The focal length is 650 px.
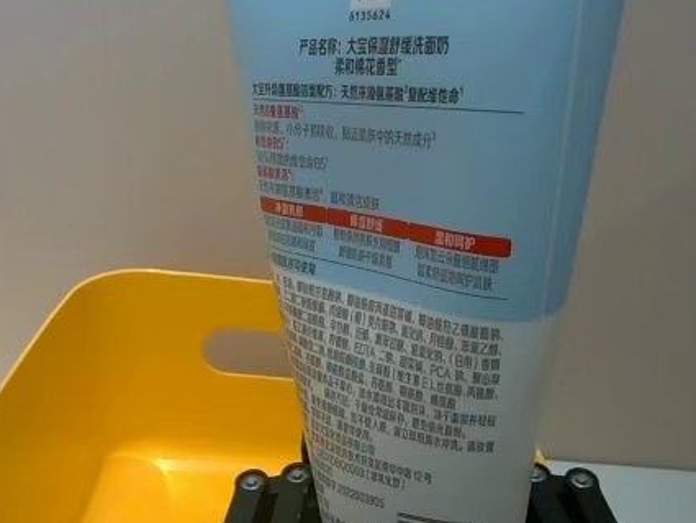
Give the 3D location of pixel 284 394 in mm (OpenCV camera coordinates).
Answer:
(-36, 76, 365)

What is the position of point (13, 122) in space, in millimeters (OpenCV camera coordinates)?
(-159, -66, 314)

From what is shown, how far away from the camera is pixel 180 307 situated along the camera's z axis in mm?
334

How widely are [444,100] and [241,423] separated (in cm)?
31.5

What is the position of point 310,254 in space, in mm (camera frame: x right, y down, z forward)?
(-6, -1, 110)

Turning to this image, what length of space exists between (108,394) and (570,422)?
28.1 centimetres

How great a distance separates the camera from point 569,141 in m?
0.09

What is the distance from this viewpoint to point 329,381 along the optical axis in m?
0.12

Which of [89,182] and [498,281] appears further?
[89,182]

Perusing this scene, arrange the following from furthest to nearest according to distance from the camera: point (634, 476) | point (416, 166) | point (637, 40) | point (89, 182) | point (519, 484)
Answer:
1. point (634, 476)
2. point (89, 182)
3. point (637, 40)
4. point (519, 484)
5. point (416, 166)

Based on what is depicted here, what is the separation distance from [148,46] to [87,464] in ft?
0.68

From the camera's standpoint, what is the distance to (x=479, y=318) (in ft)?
0.33

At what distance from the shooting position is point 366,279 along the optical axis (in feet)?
0.35

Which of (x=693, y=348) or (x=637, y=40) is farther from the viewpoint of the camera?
(x=693, y=348)

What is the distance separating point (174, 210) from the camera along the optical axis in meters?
0.34

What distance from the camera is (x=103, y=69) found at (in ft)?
1.00

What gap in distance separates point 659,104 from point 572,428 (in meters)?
0.21

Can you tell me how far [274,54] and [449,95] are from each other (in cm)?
2.8

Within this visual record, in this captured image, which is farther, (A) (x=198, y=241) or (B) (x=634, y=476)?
(B) (x=634, y=476)

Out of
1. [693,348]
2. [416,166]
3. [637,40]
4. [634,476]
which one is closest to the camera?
[416,166]

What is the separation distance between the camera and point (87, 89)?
309 millimetres

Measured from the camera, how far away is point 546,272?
0.317ft

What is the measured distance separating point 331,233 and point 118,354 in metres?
0.26
